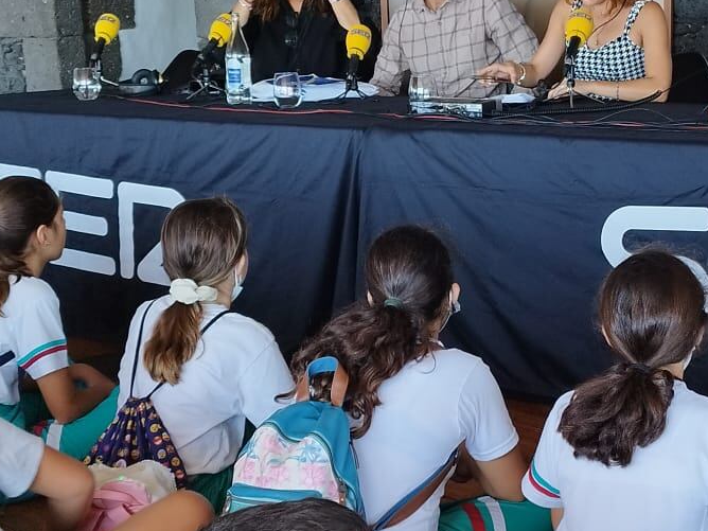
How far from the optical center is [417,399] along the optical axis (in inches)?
82.8

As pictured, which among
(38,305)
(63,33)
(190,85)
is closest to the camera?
(38,305)

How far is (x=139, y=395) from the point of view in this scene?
2.55 meters

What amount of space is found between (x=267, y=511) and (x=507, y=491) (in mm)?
1004

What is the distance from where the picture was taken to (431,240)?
2180 millimetres

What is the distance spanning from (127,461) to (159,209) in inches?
56.0

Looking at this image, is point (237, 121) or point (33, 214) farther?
point (237, 121)

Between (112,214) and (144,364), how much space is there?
1.56 meters

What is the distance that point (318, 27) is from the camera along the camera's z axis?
4632mm

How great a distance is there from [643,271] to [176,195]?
213 cm

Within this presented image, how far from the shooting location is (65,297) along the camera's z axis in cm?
421

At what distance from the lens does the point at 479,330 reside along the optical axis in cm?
336

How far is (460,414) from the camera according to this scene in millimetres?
2106

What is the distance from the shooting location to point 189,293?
96.0 inches

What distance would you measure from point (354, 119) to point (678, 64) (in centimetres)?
130

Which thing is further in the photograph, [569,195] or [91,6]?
[91,6]

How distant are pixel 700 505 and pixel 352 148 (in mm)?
1796

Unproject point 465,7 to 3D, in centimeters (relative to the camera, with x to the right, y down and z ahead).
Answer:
(36, -82, 437)

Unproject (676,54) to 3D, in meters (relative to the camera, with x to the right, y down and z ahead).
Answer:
(1.04, -0.68, 4.36)

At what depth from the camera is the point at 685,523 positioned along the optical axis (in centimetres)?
180

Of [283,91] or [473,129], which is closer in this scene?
[473,129]

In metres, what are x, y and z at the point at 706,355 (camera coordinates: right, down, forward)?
(0.77, 0.20, 2.94)

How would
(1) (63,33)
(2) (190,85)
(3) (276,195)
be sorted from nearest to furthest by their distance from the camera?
(3) (276,195) < (2) (190,85) < (1) (63,33)
